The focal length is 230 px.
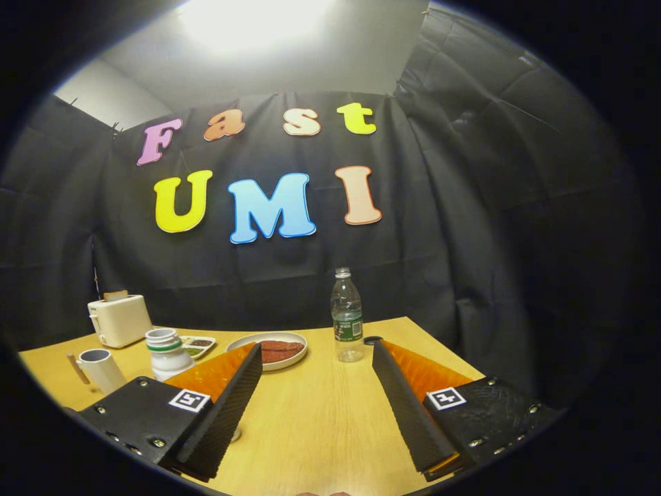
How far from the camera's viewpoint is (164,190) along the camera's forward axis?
84.2 cm

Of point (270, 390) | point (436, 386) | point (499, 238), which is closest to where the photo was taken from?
point (436, 386)

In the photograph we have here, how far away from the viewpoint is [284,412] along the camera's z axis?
24.7cm

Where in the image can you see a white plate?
(266, 350)

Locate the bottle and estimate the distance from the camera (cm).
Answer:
(347, 315), 42.0 cm

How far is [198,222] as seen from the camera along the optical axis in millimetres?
842

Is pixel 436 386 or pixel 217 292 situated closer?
pixel 436 386

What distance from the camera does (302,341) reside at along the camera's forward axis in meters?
0.517

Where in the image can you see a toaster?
(118,319)

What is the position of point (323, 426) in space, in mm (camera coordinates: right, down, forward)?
(-6, 281, 216)

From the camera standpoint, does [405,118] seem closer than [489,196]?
No

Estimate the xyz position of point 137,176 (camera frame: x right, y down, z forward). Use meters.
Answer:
(-1.047, -0.473, 0.830)

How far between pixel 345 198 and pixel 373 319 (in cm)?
58.6

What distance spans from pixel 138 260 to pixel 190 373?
1094mm

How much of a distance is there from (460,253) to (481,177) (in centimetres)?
34.2

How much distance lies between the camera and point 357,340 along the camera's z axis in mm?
424

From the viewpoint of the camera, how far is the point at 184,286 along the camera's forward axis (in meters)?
0.802

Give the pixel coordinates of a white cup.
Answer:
[101, 368]

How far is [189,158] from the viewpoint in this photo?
0.872m

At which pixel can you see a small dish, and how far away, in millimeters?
(197,346), 477 millimeters

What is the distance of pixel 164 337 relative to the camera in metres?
0.159

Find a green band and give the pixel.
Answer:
(160,349)

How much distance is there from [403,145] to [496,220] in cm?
59.6
